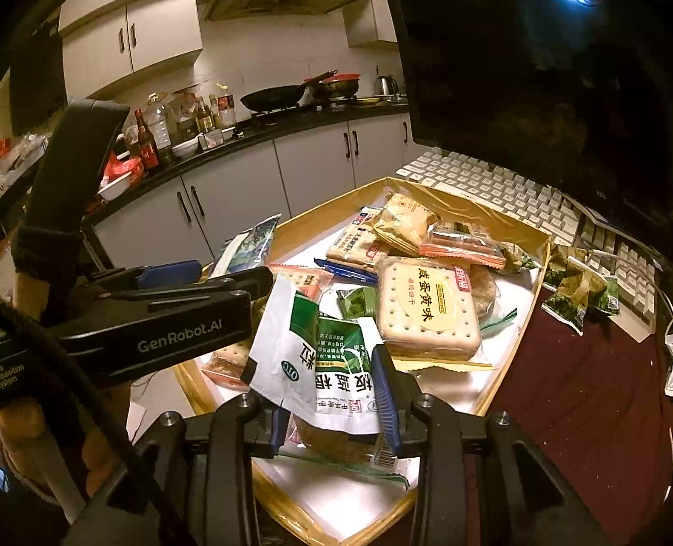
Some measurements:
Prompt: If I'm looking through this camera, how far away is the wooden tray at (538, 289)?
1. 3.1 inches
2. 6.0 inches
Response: 2. 6.0 inches

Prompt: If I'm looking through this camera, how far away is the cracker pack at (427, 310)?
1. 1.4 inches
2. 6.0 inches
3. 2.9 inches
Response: 2. 6.0 inches

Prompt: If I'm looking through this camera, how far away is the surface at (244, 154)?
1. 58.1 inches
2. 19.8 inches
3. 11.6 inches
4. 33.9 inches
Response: 4. 33.9 inches

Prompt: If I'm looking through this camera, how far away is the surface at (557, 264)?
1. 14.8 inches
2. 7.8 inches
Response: 2. 7.8 inches

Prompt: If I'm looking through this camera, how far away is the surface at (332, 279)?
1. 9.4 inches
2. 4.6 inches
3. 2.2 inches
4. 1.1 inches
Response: 1. 9.4 inches

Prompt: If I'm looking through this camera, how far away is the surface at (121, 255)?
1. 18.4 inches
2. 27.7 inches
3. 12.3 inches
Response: 2. 27.7 inches

